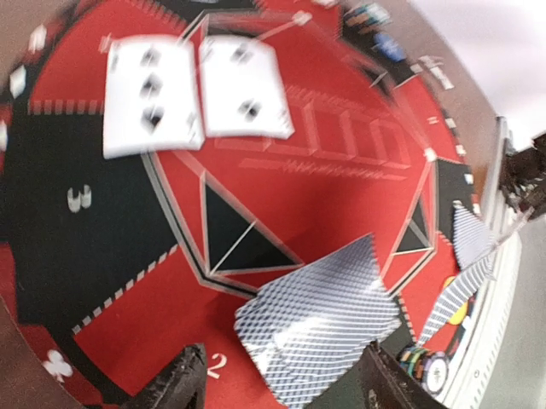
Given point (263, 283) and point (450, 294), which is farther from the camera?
point (450, 294)

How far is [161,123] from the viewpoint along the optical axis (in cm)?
15.4

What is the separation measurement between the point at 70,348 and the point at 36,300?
0.030 meters

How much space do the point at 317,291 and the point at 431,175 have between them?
0.204 meters

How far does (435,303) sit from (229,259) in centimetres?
19.3

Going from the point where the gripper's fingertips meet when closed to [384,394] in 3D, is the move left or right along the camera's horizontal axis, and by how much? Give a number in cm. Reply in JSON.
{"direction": "right", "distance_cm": 2.9}

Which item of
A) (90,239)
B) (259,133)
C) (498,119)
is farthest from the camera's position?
(498,119)

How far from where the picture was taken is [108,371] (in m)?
0.112

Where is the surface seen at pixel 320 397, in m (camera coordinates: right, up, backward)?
(0.025, -0.119, -0.158)

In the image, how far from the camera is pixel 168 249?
0.475ft

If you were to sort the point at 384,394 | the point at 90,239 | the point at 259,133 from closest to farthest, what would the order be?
the point at 384,394
the point at 90,239
the point at 259,133

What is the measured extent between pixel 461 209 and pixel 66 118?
36.7cm

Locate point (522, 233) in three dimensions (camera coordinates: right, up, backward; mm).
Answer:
(437, -36, -394)

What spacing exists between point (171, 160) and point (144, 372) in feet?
0.389

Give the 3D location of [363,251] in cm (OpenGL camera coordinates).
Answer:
(5.0, -2.4, -17.2)

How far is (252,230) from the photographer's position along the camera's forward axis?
0.170 meters

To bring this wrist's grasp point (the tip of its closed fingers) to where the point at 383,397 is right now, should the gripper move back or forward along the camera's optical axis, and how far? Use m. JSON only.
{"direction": "back", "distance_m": 0.024}

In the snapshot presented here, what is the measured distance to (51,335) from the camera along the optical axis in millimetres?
103

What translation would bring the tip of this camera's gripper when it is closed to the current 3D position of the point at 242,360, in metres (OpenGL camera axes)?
(-0.023, -0.030, -0.052)

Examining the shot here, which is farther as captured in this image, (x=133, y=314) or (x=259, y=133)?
(x=259, y=133)

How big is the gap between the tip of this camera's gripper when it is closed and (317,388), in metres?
0.061

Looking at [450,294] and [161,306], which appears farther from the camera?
[450,294]

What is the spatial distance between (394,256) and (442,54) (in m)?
0.459

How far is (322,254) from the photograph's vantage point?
0.188m

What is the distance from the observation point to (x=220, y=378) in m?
0.137

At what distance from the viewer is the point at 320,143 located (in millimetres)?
213

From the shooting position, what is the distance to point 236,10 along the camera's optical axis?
0.216m
